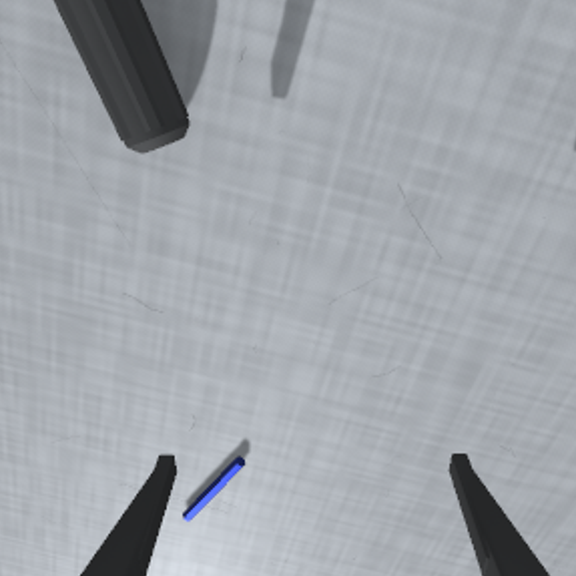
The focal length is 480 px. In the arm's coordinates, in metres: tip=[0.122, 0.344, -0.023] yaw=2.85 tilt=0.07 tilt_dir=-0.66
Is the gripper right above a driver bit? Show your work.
Driver bit: pixel (213, 488)
Where the gripper would land: (319, 380)
Gap right in the image ≈ -0.046 m
Gap up in the image ≈ -0.057 m
Image right, in the arm's axes = (cos(yaw), sin(yaw)) = (cos(2.85), sin(2.85)) = (-0.958, 0.287)
Image up, in the arm's axes = (-sin(yaw), cos(yaw)) = (-0.287, -0.958)
Move = gap right × image right + gap up × image up = -0.046 × (-0.958, 0.287) + (-0.057) × (-0.287, -0.958) = (0.060, 0.041) m
New position = tip + move = (0.122, 0.344) + (0.060, 0.041) = (0.182, 0.385) m
Distance to move = √(0.060² + 0.041²) = 0.073 m
Lined up (within 0.02 m)? 0.073 ≥ 0.02, so no
